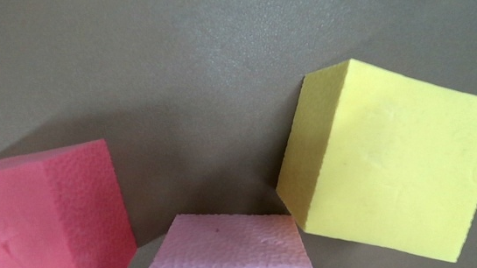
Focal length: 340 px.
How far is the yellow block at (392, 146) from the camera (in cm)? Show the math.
Actual size ≈ 5.8 cm
Edges: (365, 241), (413, 78)
Size in the image = √((413 − 365)² + (241 − 78)²) = 170 px
Depth = focal length × actual size ÷ size in the image = 340 × 5.8 ÷ 170 = 11.6 cm
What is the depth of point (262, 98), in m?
0.17
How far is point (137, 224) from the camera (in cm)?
17.4
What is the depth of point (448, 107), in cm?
11.5
